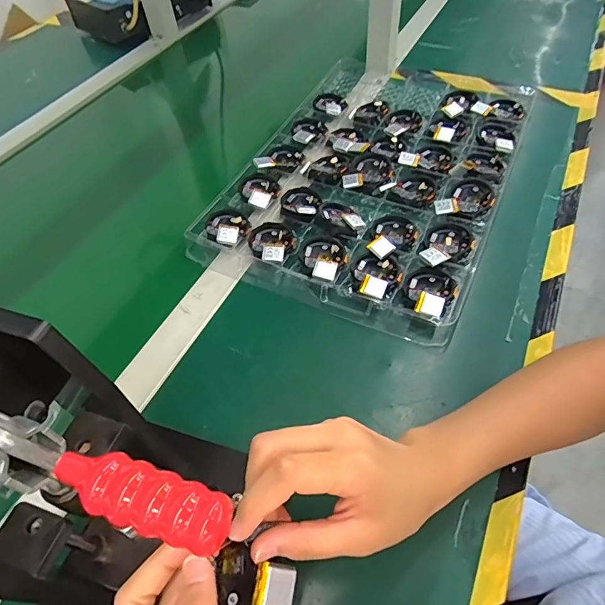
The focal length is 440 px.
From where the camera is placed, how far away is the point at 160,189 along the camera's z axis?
1071 mm

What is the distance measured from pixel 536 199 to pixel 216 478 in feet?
1.491

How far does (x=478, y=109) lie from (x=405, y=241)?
0.875ft

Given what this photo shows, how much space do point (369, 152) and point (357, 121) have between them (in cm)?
8.8

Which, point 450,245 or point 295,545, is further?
point 450,245

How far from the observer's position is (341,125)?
604mm

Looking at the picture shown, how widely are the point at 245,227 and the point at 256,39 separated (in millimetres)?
711

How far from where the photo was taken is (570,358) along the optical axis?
1.117 ft

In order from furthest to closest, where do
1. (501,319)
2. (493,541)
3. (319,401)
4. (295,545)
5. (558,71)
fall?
(558,71) > (501,319) > (319,401) > (493,541) > (295,545)

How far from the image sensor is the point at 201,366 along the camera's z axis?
400 mm

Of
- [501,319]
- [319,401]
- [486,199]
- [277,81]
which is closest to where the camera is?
[319,401]

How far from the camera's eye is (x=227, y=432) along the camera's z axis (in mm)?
359

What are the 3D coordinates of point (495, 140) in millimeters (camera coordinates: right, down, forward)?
(240, -202, 545)

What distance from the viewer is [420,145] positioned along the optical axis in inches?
22.42

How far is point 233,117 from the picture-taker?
100.8cm

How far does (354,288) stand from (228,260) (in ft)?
0.456

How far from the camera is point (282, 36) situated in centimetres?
94.7

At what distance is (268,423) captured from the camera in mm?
362

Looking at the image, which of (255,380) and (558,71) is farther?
(558,71)

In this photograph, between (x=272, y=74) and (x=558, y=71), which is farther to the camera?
(x=272, y=74)

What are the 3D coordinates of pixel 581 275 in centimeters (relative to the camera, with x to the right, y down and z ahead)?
(84.2, -8.1, 132.4)

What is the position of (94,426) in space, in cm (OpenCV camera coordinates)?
(-11.4, 6.8, 24.0)

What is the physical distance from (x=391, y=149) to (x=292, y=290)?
10.05 inches
